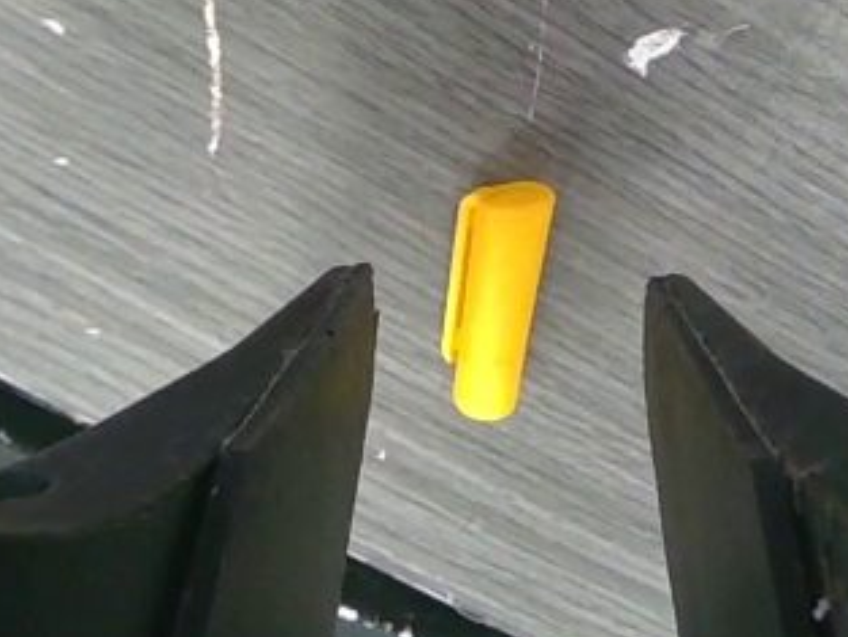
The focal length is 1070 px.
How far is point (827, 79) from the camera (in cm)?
16.3
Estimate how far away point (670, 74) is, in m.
0.164
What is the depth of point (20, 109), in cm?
17.1
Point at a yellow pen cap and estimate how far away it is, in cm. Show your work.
Location: (497, 248)
Edges: (448, 289), (536, 306)
Size in the image = sqrt((536 - 448)**2 + (306 - 289)**2) = 90 px
True size ~ 1.5 cm
Distance = focal length * true size / size in the image = 1070 * 1.5 / 90 = 17.8 cm
